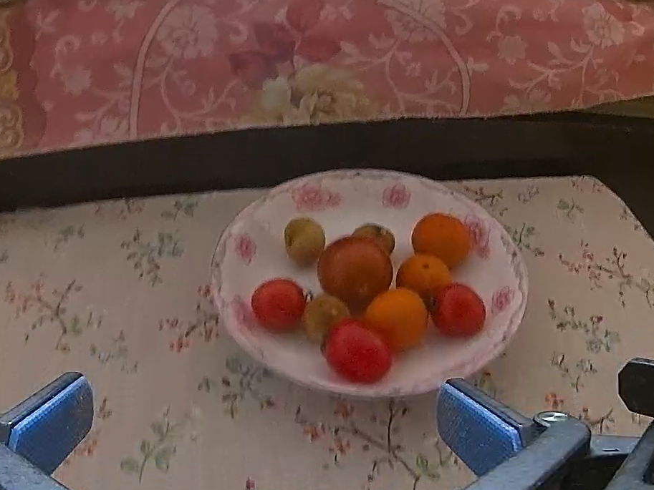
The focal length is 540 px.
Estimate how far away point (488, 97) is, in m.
0.37
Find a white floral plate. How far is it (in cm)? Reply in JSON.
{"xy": [342, 200], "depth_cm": 36.3}
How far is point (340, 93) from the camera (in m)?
0.37
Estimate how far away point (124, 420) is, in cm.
26.5
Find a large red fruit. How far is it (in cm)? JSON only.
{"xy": [354, 349], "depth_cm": 25.6}
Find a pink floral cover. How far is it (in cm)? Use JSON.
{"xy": [219, 49], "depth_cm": 35.5}
